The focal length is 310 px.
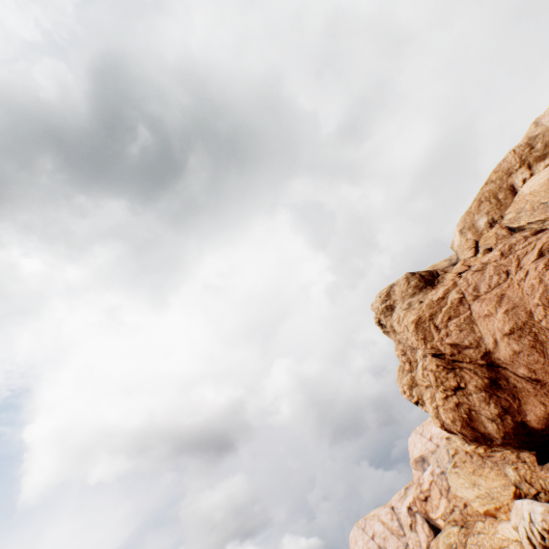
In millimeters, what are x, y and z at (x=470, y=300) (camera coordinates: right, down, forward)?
(15646, 2048, 23108)

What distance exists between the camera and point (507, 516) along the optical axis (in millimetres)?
58133

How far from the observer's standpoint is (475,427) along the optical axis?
2273 centimetres

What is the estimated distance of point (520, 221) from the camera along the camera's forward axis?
23.8 meters

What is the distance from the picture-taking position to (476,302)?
74.3 ft

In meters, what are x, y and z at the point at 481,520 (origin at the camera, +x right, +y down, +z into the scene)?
(45.07, 52.02, 62.56)

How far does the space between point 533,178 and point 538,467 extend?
2439cm

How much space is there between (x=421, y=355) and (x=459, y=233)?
15.5 m

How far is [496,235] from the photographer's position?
29078 mm

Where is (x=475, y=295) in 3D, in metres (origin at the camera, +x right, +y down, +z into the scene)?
(15.89, 1.66, 22.91)

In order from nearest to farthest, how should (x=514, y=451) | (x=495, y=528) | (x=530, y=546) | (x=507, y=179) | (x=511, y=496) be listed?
1. (x=514, y=451)
2. (x=507, y=179)
3. (x=530, y=546)
4. (x=511, y=496)
5. (x=495, y=528)

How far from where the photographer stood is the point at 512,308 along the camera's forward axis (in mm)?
19739

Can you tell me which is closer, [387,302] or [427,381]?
[427,381]

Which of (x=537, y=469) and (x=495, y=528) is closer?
(x=537, y=469)

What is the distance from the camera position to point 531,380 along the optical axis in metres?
19.4

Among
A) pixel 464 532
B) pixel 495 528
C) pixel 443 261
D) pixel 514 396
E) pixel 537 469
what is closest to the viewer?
pixel 514 396

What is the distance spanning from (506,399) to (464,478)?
62.8 meters

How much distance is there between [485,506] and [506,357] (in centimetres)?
6441

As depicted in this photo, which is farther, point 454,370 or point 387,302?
point 387,302

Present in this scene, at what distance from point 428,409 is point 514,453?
44.7 meters

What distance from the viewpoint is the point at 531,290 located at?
19.0 metres

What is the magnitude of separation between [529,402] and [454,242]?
19.9 meters

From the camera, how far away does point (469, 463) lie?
64.0 metres
